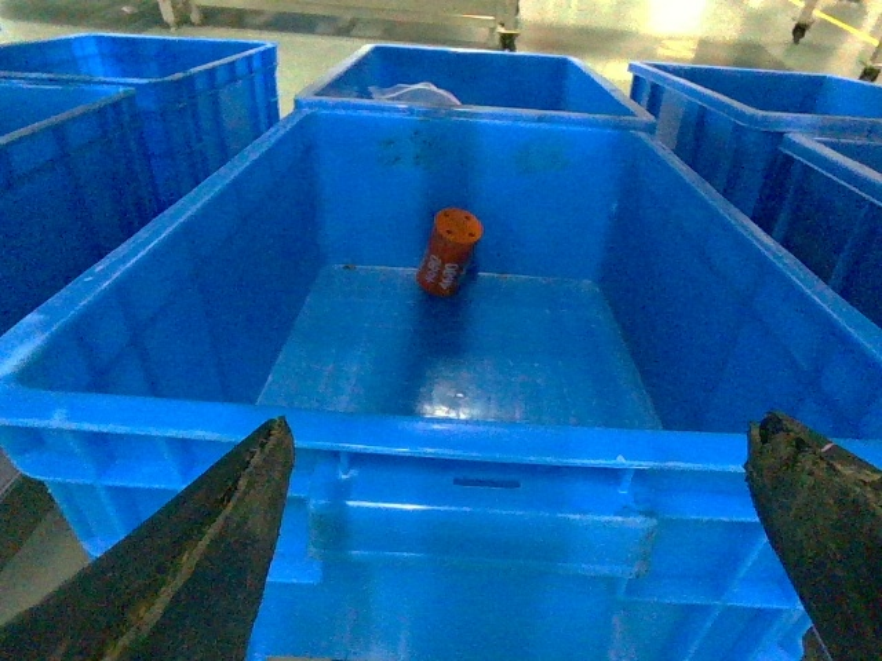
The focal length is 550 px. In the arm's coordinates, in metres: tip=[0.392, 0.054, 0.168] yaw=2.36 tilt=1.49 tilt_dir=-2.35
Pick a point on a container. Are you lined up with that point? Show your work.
Container: pixel (483, 444)
Where the gripper would land if it went straight down: (469, 621)
Offset right in the image ≈ 0.003 m
Offset up in the image ≈ 0.042 m
Image right, in the arm's axes = (cos(yaw), sin(yaw)) = (cos(2.36), sin(2.36)) = (-0.710, 0.704)
Image up, in the arm's axes = (-sin(yaw), cos(yaw)) = (-0.704, -0.710)
Move = offset right × image right + offset up × image up = 0.003 × (-0.710, 0.704) + 0.042 × (-0.704, -0.710) = (-0.032, -0.028) m
Target = tip + move = (0.392, 0.054) + (-0.032, -0.028) = (0.360, 0.026) m
Length of the move = √((-0.032)² + (-0.028)²) = 0.043 m
Lined up (within 0.02 m)? 0.043 ≥ 0.02, so no
